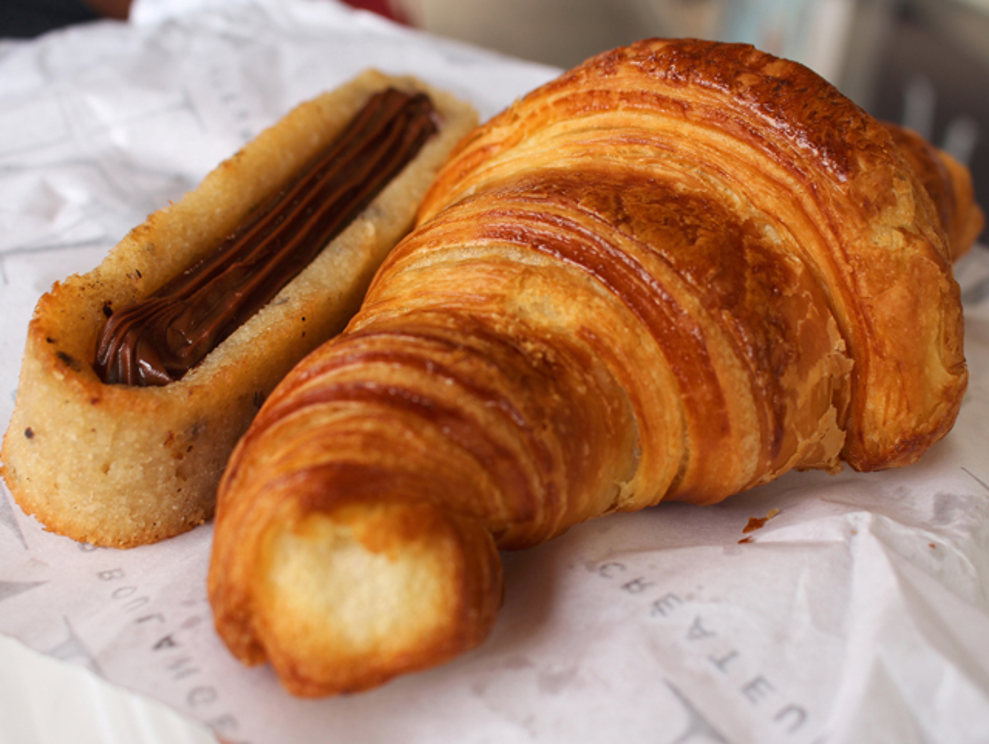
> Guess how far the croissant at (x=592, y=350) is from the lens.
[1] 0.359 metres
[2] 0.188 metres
2
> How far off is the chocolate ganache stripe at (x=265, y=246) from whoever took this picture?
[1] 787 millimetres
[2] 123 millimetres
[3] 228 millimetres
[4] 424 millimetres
3
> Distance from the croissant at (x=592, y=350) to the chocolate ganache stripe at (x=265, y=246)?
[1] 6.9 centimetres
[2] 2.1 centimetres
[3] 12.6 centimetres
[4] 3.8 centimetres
1
